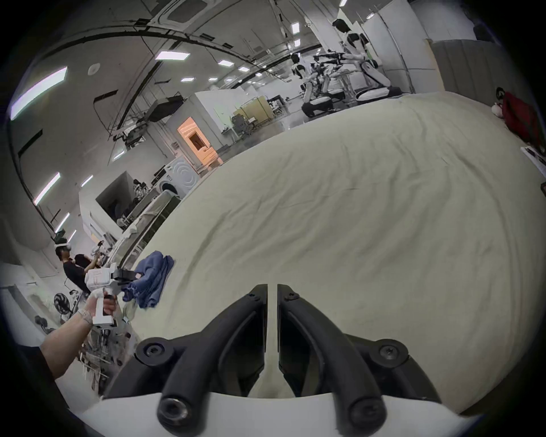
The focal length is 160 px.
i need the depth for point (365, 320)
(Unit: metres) Around 0.119 metres.
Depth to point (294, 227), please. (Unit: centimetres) Roughly 26.7 centimetres.
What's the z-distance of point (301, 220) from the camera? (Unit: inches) Somewhere near 10.6 inches.
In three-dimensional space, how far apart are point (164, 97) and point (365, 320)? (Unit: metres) Roughly 8.496 metres in a straight line.
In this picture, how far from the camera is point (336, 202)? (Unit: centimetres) Roughly 25.7 centimetres.
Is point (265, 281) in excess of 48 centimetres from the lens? nope
